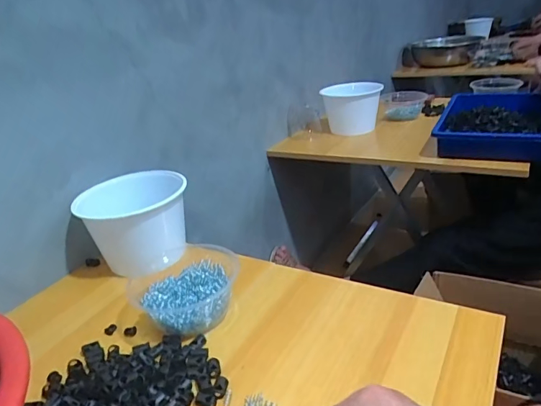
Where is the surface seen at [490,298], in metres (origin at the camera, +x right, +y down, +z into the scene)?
(0.474, 0.206, 0.902)

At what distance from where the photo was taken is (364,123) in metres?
1.234

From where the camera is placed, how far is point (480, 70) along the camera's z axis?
167.3 centimetres

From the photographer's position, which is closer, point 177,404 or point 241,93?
point 177,404

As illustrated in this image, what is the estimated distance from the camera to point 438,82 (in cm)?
183.3

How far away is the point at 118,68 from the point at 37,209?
257 millimetres

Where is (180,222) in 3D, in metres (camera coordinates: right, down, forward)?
(-0.142, 0.031, 0.656)

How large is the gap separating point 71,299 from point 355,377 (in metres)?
0.416

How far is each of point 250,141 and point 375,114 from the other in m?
0.386

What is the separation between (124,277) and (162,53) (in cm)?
40.6

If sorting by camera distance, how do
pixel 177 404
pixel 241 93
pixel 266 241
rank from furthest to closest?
pixel 266 241, pixel 241 93, pixel 177 404

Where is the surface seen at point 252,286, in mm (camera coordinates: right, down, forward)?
(-26, 117, 583)

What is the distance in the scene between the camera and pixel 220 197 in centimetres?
98.2

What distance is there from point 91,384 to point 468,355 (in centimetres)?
38.4

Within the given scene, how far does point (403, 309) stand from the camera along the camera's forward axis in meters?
0.493

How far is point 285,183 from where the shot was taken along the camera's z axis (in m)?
1.556

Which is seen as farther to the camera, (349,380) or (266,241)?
(266,241)

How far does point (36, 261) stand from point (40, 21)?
334 mm

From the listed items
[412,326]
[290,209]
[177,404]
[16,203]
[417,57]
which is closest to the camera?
[177,404]

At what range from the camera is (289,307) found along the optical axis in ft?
1.736

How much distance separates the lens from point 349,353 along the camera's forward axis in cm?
44.3

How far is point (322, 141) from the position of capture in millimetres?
1134

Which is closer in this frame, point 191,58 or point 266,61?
point 191,58
